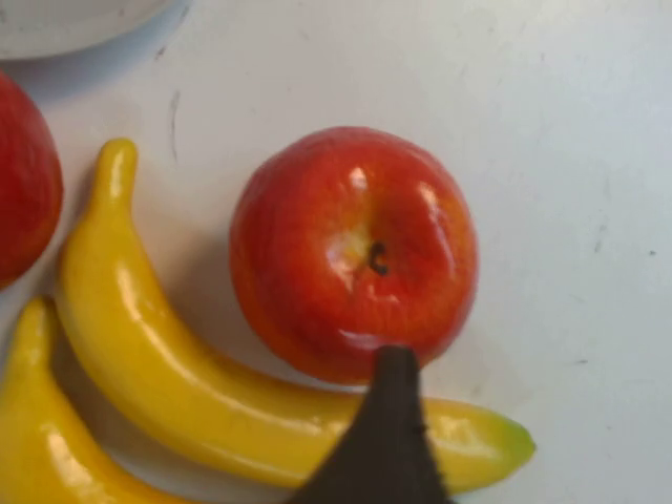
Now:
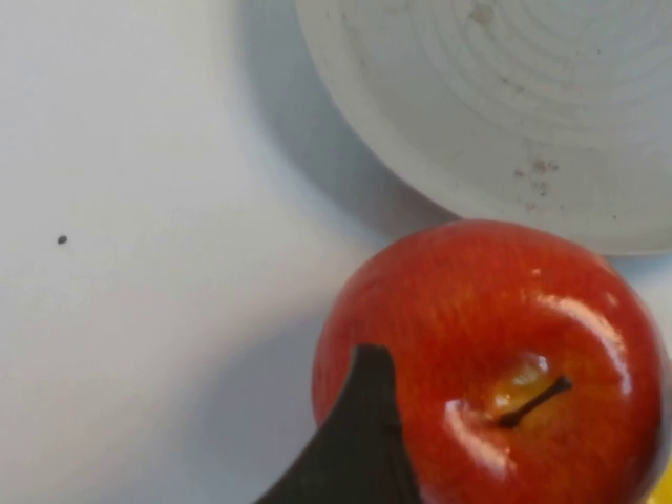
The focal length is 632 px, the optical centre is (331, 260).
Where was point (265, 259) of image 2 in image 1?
out of view
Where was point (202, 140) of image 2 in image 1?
out of view
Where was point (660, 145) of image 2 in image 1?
out of view
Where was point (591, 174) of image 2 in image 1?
out of view
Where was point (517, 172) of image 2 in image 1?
out of view
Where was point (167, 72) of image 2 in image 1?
out of view
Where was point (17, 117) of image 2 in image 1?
out of view
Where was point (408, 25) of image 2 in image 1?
out of view
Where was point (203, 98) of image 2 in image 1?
out of view
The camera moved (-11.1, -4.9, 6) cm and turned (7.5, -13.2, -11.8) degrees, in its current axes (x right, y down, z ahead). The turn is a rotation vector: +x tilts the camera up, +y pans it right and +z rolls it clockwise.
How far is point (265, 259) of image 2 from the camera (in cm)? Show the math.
Match in image 1: out of view, so can't triangulate
Depth ≈ 20.5 cm
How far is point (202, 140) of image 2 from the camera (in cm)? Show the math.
Match in image 1: out of view, so can't triangulate
Depth ≈ 21.2 cm
